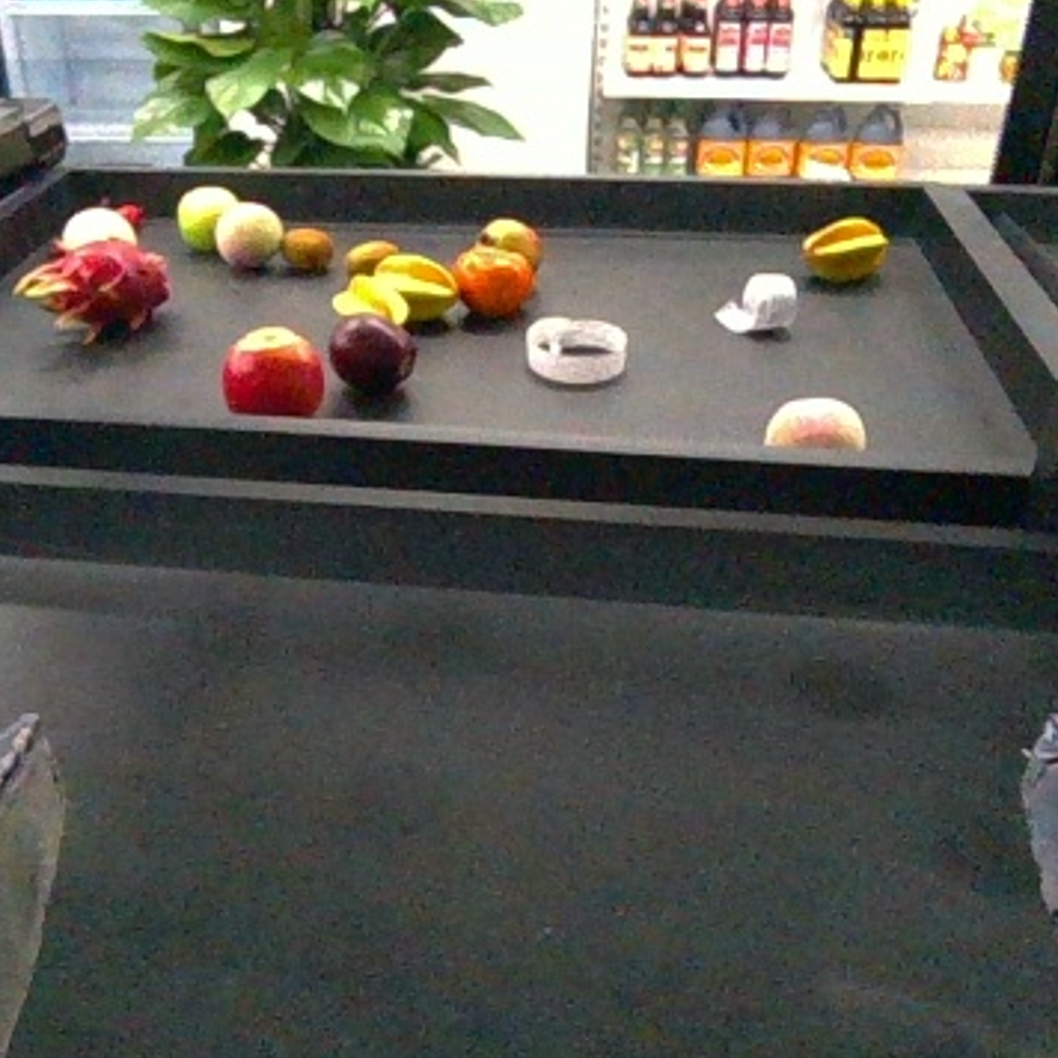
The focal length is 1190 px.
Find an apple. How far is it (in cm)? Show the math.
Location: (271, 370)
Opposite edges: (224, 371), (322, 371)
Size in the image = 322 - 224 = 98 px
Physical size ~ 8.9 cm
Distance = focal length * physical size / size in the image = 1190 * 8.9 / 98 = 108.1 cm
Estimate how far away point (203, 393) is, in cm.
115.5
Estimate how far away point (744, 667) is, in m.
0.781
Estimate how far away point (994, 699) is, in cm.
74.5
